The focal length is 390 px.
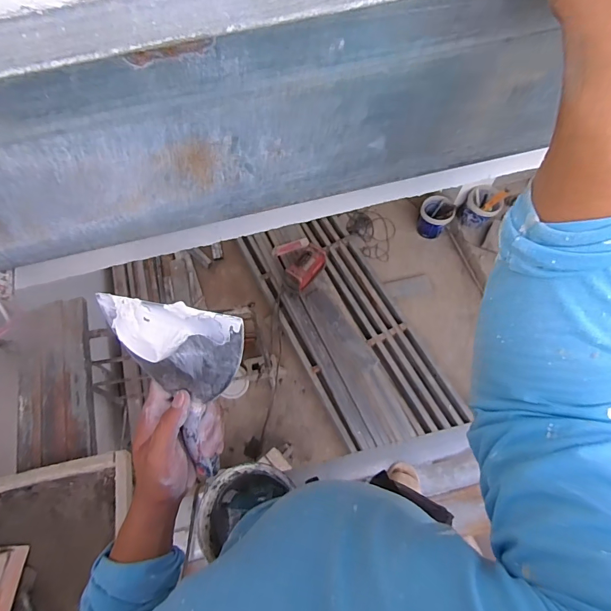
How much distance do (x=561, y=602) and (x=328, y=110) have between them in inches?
12.39

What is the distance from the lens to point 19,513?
133.6 centimetres

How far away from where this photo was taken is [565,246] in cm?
24.0

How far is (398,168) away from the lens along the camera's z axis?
345mm

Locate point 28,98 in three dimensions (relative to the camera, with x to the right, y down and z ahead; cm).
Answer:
(-14.9, -11.0, 21.1)

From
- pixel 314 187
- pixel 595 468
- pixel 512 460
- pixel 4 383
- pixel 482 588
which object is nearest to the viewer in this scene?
pixel 482 588

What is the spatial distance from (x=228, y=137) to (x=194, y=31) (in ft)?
0.214

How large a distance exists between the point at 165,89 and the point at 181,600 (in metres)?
0.337

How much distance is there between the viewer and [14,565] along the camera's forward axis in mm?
1245

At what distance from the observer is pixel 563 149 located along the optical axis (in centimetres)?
22.8

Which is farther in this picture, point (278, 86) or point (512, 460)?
point (512, 460)

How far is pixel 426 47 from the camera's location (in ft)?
0.845

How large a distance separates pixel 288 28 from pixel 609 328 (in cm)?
26.7

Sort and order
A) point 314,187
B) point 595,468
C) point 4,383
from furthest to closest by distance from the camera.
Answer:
point 4,383, point 314,187, point 595,468

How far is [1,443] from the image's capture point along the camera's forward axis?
1504mm

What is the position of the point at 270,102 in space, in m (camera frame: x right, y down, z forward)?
(-0.023, -0.127, 0.256)

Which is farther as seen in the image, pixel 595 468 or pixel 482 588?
pixel 595 468

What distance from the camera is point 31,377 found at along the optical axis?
163.8cm

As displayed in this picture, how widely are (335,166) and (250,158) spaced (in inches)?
2.82

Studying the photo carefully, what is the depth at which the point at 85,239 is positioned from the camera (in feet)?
1.025

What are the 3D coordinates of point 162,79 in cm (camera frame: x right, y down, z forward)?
(-8.1, -12.6, 22.5)

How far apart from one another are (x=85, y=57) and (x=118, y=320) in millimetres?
190
